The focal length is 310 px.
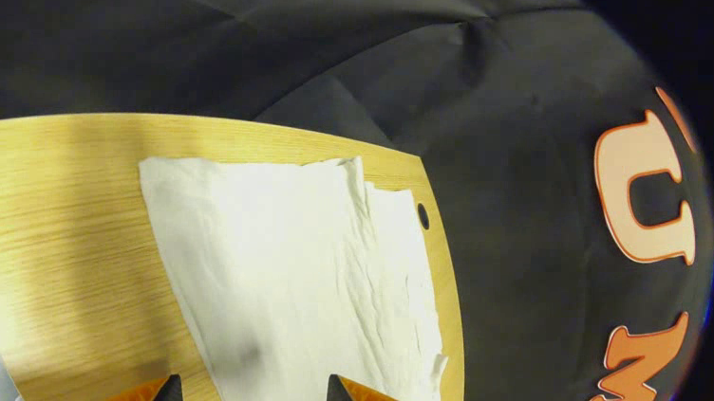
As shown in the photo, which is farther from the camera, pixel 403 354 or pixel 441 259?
pixel 441 259

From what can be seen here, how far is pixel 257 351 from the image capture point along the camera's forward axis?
0.173m

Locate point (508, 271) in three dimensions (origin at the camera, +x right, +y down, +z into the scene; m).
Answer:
(0.370, 0.161, 0.642)

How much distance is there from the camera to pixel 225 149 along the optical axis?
0.217 metres

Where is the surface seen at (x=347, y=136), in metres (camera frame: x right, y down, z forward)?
(-0.015, -0.178, 0.743)

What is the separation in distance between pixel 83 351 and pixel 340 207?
274 mm

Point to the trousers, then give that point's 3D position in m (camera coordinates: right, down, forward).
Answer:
(295, 287), at (-0.047, 0.078, 0.227)

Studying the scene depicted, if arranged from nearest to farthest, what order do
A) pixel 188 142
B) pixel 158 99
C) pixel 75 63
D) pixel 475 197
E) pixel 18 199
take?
pixel 18 199 → pixel 188 142 → pixel 75 63 → pixel 158 99 → pixel 475 197

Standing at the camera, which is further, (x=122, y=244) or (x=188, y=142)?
(x=188, y=142)

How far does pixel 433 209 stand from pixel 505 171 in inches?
8.14

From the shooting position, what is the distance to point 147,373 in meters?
0.106

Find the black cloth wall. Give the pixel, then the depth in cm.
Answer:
[504,191], 65.0 cm

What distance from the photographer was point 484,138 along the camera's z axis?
66.3cm

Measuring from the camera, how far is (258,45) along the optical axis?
50.4 centimetres

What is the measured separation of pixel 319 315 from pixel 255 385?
0.092m

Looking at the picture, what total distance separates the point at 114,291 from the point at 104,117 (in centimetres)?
12.7

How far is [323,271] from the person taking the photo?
264mm

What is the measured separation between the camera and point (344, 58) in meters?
0.625

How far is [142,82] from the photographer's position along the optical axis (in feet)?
1.462
